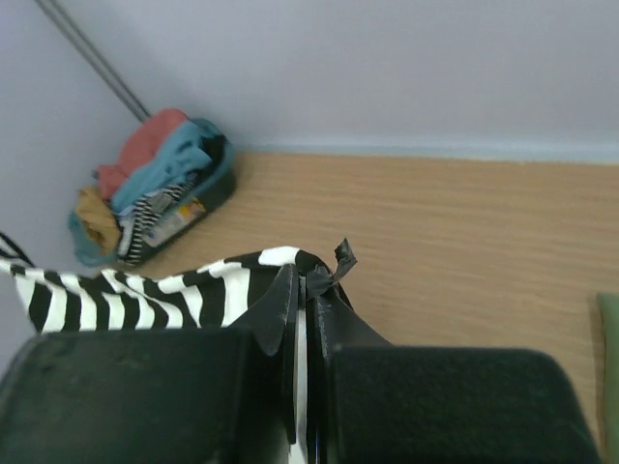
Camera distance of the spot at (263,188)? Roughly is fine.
76 centimeters
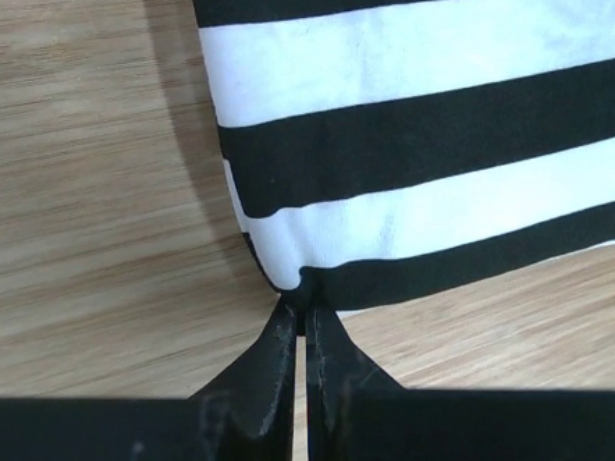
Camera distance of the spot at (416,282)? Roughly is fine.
14 centimeters
